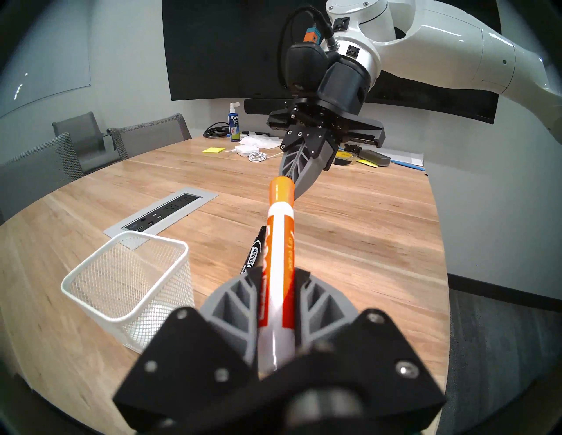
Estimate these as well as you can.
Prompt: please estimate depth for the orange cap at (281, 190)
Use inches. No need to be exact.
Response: approx. 6 inches

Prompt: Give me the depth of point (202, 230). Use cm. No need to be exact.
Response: approx. 41 centimetres

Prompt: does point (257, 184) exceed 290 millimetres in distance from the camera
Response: yep

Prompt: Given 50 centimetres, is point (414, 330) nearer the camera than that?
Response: yep

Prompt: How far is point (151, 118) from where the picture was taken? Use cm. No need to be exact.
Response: approx. 155 centimetres

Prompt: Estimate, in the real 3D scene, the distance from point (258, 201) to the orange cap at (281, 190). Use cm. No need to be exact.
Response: approx. 38 centimetres

